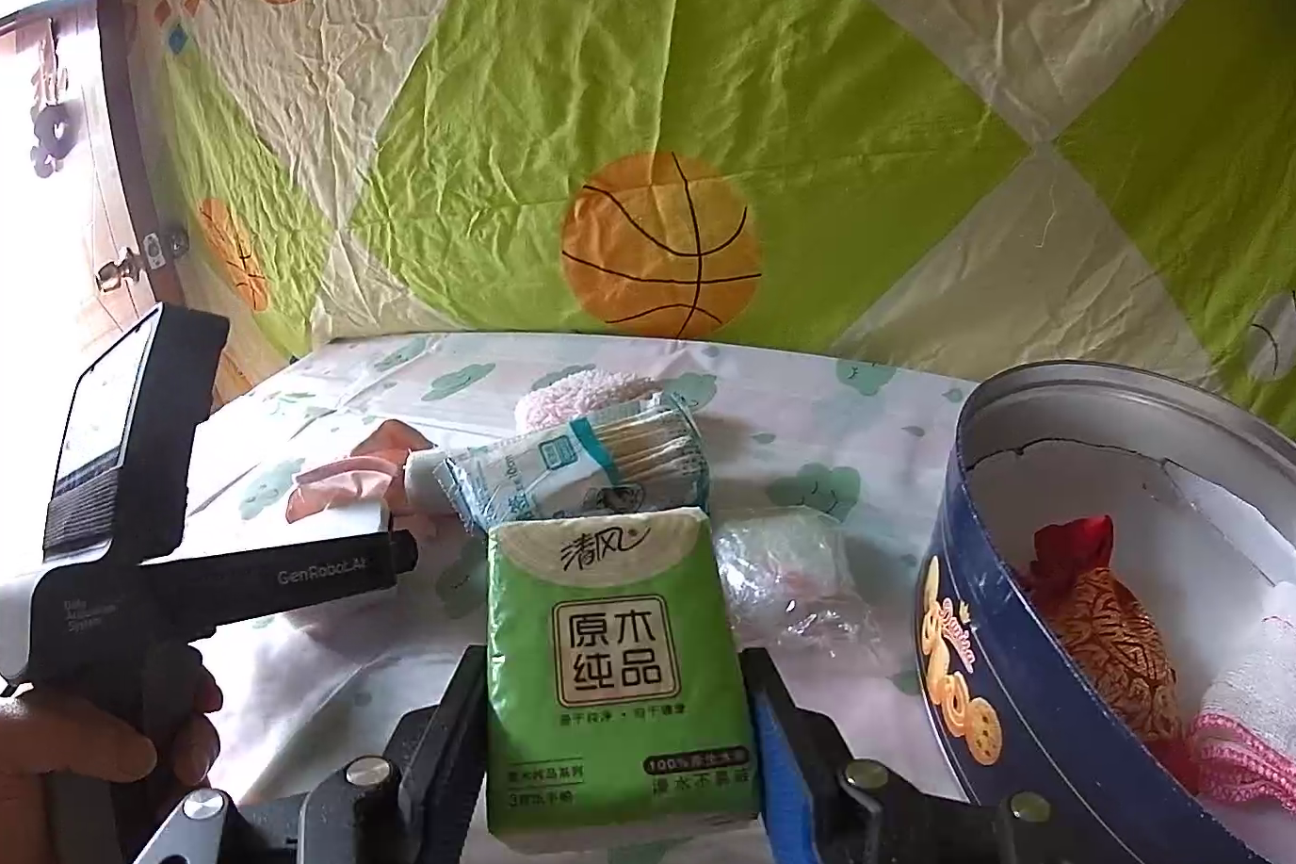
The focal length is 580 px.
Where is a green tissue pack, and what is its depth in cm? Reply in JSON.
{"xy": [619, 727], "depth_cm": 9.4}
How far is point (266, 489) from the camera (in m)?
0.354
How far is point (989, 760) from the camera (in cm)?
12.5
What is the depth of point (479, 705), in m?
0.098
